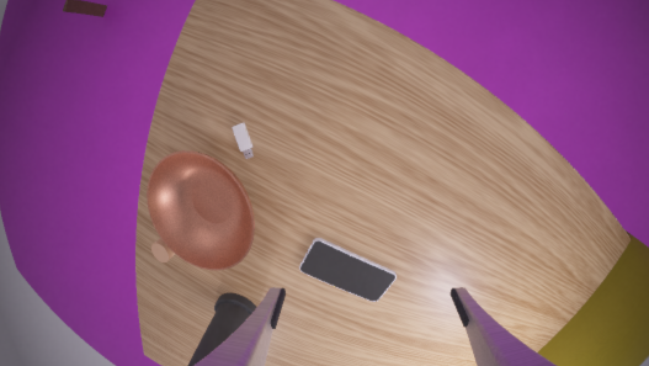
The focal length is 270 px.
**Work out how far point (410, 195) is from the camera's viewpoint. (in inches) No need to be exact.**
Looks like 14 in.

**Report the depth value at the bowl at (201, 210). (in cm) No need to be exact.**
Maybe 40 cm.

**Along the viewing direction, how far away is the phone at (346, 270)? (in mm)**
About 396 mm.

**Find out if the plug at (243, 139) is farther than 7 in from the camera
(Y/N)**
Y

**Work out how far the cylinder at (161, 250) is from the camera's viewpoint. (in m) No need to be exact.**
Depth: 0.39 m.

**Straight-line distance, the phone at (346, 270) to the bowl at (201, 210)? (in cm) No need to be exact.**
They're about 25 cm apart.

